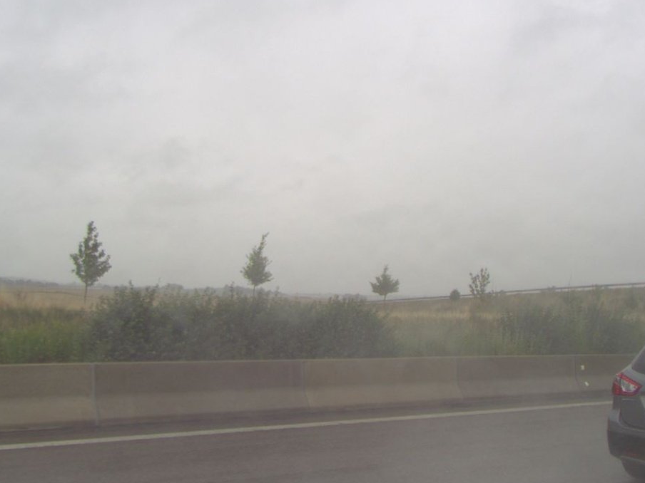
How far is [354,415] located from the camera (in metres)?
10.4

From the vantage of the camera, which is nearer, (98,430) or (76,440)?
(98,430)

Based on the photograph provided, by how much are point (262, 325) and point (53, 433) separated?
12.9 feet

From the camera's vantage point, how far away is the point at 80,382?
9544mm

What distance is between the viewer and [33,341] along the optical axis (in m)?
9.73

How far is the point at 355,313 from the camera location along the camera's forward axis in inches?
499

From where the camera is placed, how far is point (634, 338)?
15.9 feet

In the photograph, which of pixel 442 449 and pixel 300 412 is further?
pixel 300 412

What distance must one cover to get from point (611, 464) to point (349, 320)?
27.3ft

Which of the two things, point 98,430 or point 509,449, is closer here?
point 509,449

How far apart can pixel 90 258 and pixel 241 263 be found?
925 centimetres

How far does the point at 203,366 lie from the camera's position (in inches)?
417

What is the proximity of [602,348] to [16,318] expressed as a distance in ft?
26.8

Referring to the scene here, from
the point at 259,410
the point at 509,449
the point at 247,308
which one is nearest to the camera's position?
the point at 509,449

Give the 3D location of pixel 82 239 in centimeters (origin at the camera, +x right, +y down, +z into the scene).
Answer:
(-1205, -13, 3457)

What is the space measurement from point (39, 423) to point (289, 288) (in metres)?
4.71

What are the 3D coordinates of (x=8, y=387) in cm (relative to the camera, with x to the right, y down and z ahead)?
(-419, 187, 897)

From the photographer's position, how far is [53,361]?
30.7ft

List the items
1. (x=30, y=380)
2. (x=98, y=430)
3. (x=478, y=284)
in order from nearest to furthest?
(x=98, y=430) < (x=30, y=380) < (x=478, y=284)

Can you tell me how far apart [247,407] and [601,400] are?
6.97m

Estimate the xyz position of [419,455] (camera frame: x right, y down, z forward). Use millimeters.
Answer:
(717, 1525, 5139)

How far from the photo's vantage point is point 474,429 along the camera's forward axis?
16.9ft

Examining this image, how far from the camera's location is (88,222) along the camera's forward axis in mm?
34716
